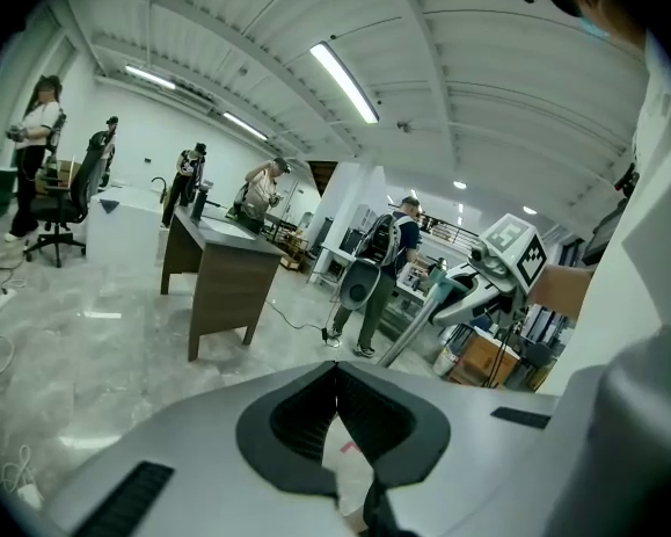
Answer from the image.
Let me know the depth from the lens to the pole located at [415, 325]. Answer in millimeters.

That's 241 mm.

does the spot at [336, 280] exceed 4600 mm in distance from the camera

no

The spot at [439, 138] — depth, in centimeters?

195.0 cm.

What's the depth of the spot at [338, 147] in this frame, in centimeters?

The depth is 345.9 cm.

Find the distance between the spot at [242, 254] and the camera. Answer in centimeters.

81.1 cm.

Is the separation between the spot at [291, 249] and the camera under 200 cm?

no

